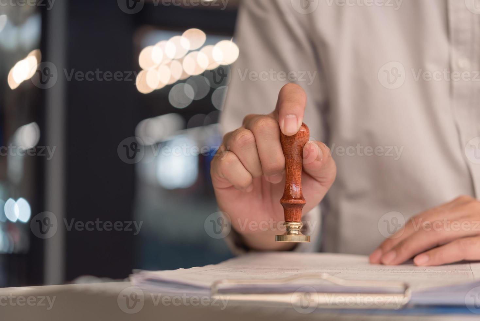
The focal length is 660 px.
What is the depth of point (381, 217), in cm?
72.4
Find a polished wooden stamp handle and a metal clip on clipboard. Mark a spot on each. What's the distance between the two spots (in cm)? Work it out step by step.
Polished wooden stamp handle: at (293, 173), depth ≈ 50.2 cm
Metal clip on clipboard: at (317, 296), depth ≈ 37.5 cm
Difference across the image ≈ 6.7 cm
Depth difference = 50.2 − 37.5 = 12.7 cm
Straight-line distance = √(difference across the image² + depth difference²) = √(6.7² + 12.7²) = 14.4 cm
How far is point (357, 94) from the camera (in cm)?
74.6
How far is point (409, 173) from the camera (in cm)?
70.5
